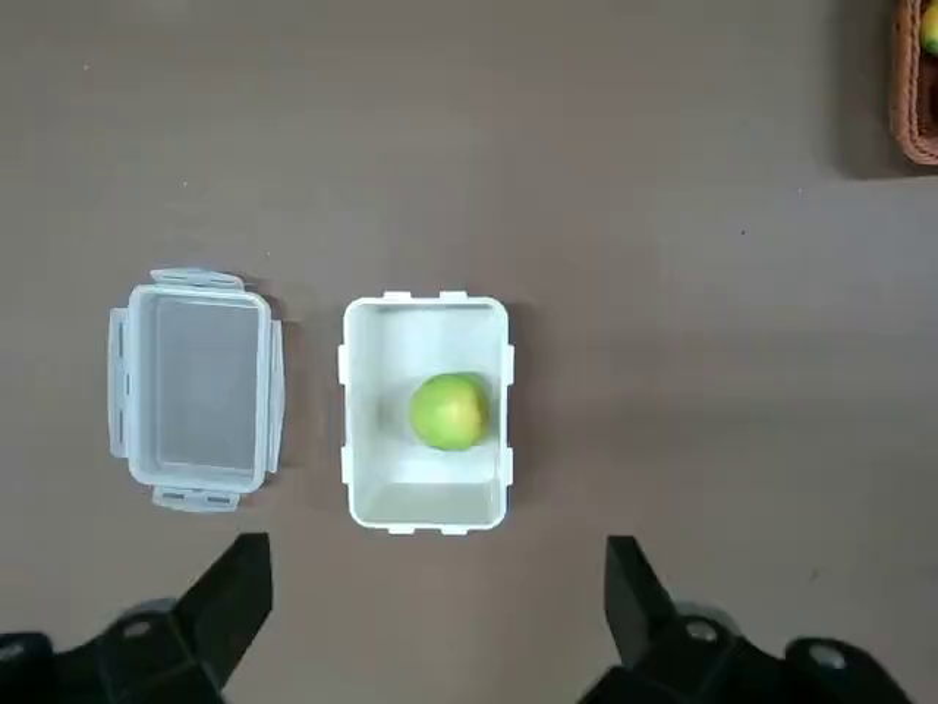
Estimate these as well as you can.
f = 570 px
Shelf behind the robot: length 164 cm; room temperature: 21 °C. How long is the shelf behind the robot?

The shelf behind the robot is 164 cm long.

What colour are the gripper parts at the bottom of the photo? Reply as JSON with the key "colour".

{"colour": "black"}

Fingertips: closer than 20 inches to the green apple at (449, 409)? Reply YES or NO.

YES

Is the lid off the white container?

Yes, it's off.

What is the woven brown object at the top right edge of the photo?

It looks like a basket, only partly in view.

